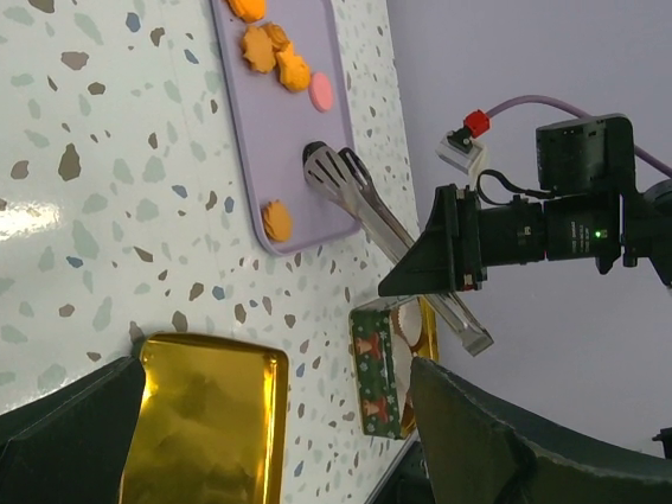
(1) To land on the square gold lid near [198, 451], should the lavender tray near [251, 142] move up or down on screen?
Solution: down
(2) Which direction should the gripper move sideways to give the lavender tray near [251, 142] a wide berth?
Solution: right
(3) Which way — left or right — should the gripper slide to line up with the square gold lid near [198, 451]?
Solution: left
